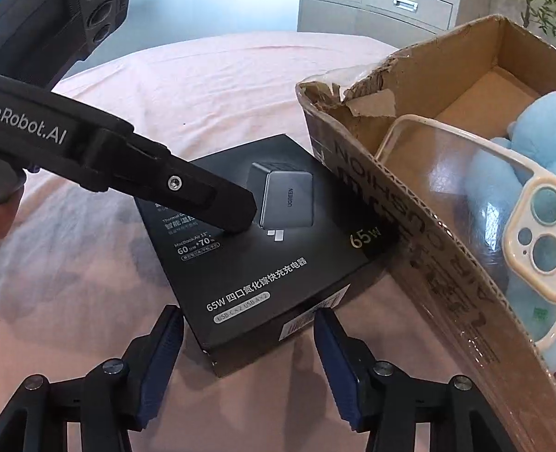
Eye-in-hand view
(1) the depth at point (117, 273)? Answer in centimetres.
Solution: 12.7 cm.
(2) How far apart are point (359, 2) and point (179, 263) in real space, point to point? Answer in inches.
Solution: 46.4 in.
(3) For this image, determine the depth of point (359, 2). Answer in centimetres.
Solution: 81.6 cm.
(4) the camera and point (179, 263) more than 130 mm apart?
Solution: Nope.
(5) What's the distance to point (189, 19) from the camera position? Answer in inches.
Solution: 37.4 in.
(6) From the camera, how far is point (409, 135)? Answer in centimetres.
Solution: 14.5 cm.
